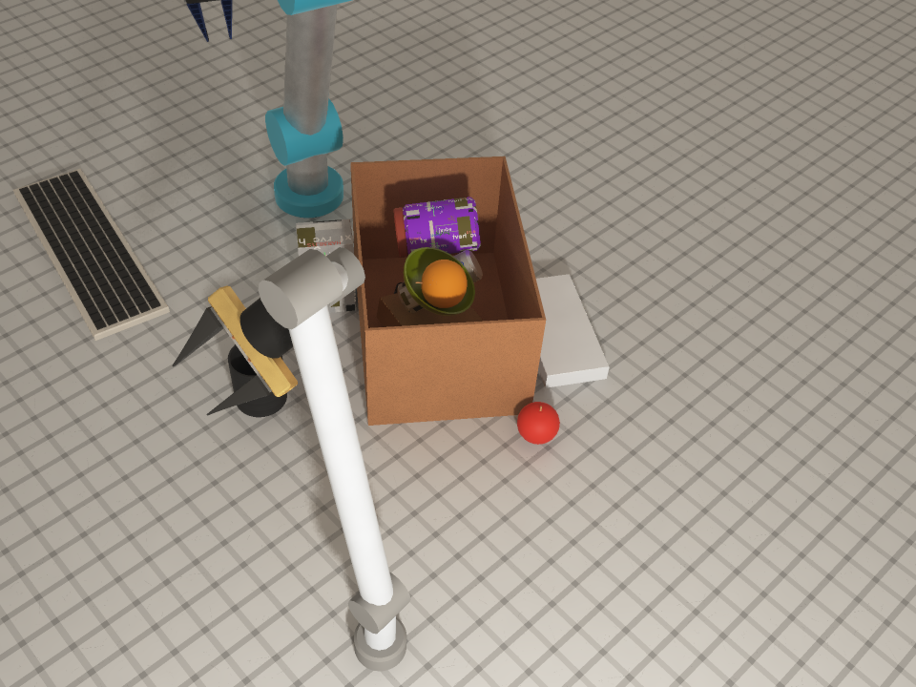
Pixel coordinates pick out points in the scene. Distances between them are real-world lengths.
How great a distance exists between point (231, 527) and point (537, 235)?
80.6cm

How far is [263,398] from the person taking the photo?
156.5 cm

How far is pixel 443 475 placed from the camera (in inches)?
60.59

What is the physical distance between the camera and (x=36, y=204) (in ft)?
6.168

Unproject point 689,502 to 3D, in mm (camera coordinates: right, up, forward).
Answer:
(348, -239, 1527)

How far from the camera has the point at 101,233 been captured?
6.025 ft

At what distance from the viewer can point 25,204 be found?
6.178ft

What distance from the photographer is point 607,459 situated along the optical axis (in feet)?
5.162

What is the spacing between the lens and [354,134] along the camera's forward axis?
82.50 inches

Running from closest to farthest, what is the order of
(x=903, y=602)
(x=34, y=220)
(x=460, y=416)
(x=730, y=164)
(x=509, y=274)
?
(x=903, y=602) → (x=460, y=416) → (x=509, y=274) → (x=34, y=220) → (x=730, y=164)

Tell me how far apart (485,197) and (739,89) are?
82.8 cm

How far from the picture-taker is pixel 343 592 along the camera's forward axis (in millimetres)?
1402

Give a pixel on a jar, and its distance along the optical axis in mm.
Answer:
[438, 226], 1607 mm

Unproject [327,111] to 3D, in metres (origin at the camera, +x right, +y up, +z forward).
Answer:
(-0.232, 0.414, 1.810)

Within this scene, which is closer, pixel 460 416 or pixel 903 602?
pixel 903 602

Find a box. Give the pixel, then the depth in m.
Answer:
[568,337], 1.699 m

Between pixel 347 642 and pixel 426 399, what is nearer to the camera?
pixel 347 642

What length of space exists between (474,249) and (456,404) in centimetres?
25.5

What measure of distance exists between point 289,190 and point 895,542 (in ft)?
3.930
